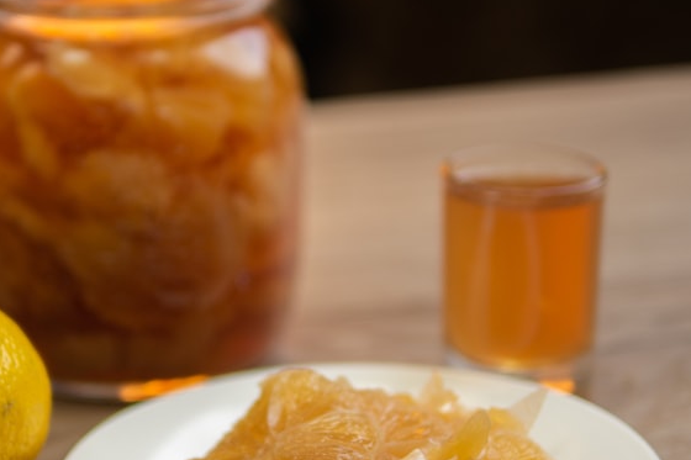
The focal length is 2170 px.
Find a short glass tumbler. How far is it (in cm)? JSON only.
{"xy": [523, 259], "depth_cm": 65.0}
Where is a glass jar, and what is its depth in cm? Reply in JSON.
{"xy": [130, 139], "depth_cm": 62.9}
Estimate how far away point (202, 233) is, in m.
0.64
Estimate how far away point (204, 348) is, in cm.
66.1
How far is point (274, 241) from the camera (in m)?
0.66
